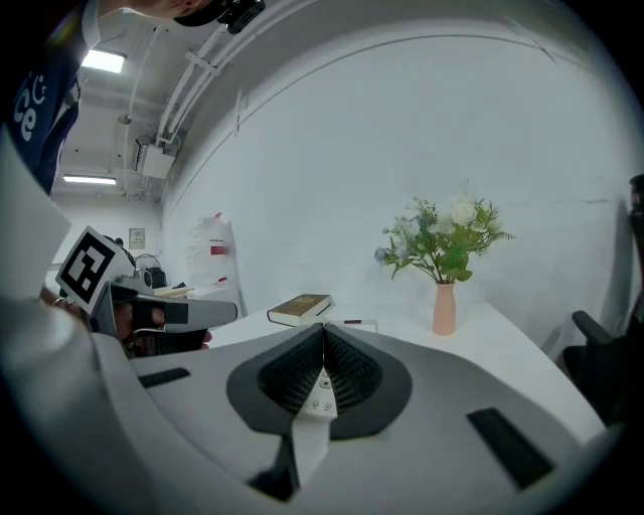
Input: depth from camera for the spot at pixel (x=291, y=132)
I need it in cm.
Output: Somewhere near 71.3 cm.
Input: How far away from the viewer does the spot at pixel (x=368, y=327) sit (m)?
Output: About 0.296 m from the camera.
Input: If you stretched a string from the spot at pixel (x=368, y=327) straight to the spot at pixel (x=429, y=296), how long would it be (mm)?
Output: Roughly 328 mm.
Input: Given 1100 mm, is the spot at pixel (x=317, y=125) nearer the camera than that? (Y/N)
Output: Y
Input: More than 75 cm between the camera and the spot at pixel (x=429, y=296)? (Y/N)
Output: N
